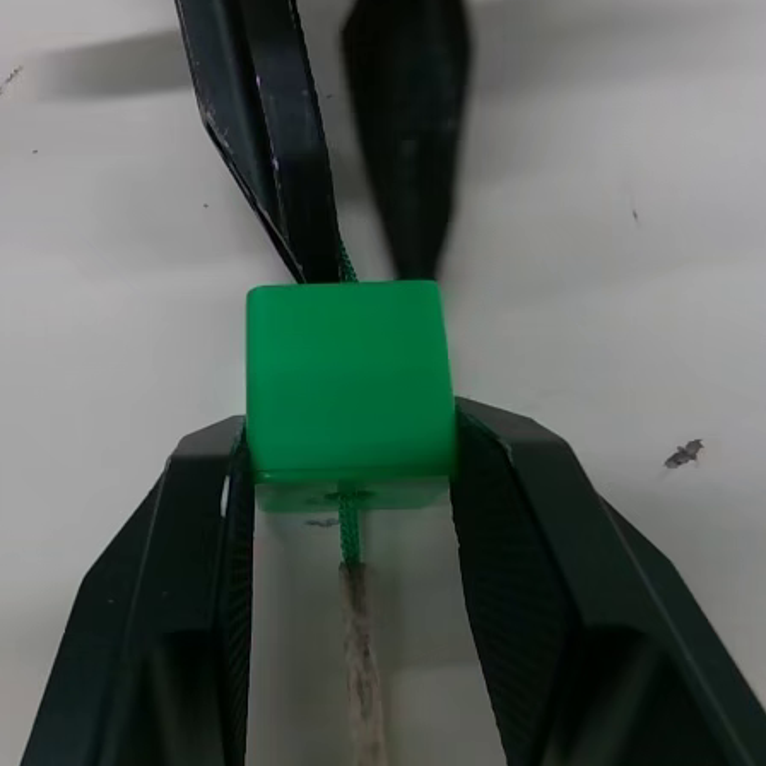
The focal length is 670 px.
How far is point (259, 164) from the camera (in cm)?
9.4
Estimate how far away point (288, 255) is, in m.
0.097
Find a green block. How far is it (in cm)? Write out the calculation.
Position in the image: (347, 390)
Edge pixels: (346, 284), (352, 494)
Span in pixels = sqrt((352 - 346)^2 + (494 - 284)^2) = 210 px
Physical span ≈ 2.8 cm
Depth = focal length * physical span / span in pixels = 670 * 2.8 / 210 = 8.9 cm
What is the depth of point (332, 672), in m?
0.091
